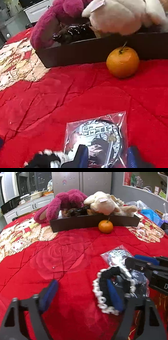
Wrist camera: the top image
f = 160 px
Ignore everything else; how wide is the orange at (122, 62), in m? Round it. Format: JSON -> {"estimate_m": 0.04}
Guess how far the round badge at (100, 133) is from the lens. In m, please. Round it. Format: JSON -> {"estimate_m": 0.14}
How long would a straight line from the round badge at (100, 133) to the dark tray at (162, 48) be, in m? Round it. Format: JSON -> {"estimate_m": 0.13}
